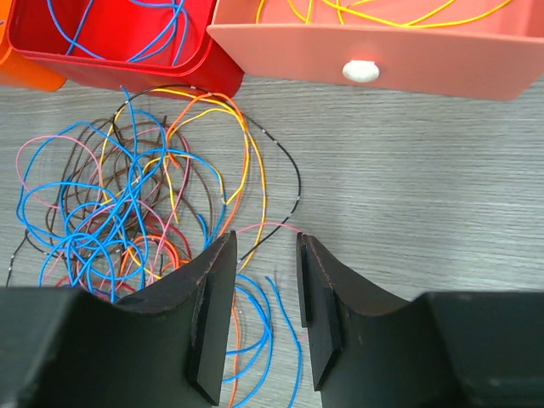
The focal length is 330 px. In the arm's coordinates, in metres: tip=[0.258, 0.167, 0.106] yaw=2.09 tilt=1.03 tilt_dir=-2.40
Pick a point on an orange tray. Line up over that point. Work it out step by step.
Orange tray: pixel (19, 71)
Going straight down, the gripper lands at: (312, 244)
Offset right in the picture ≈ -0.247 m
Offset up in the picture ≈ 0.147 m
Picture right, in the arm's axes = (cos(yaw), sin(yaw)) = (cos(2.09), sin(2.09)) = (-0.496, 0.868)
Picture up, in the arm's axes = (-sin(yaw), cos(yaw)) = (-0.868, -0.496)
Move = offset right * picture right + offset up * picture up = -0.247 * (-0.496, 0.868) + 0.147 * (-0.868, -0.496) = (-0.005, -0.287) m
Target = tip + move = (0.258, 0.167) + (-0.005, -0.287) = (0.253, -0.120) m
Length of the move = sqrt((-0.005)^2 + (-0.287)^2) = 0.287 m
Lined up already (within 0.02 m)? 0.287 >= 0.02, so no
